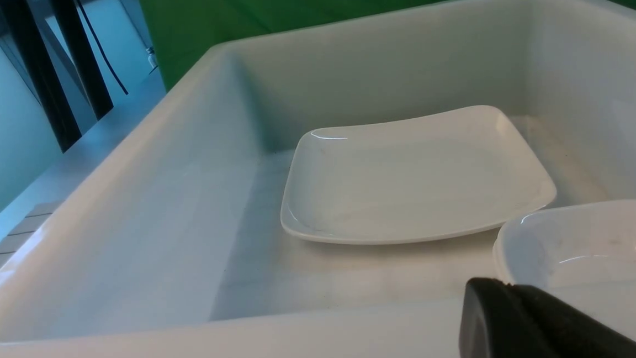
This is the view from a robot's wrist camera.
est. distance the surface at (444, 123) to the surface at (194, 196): 11.5 inches
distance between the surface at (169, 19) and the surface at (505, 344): 23.2 inches
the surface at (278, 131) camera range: 23.4 inches
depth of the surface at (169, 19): 23.3 inches
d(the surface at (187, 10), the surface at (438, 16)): 11.3 inches
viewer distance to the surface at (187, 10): 23.1 inches
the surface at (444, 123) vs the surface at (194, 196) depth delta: 6.1 inches
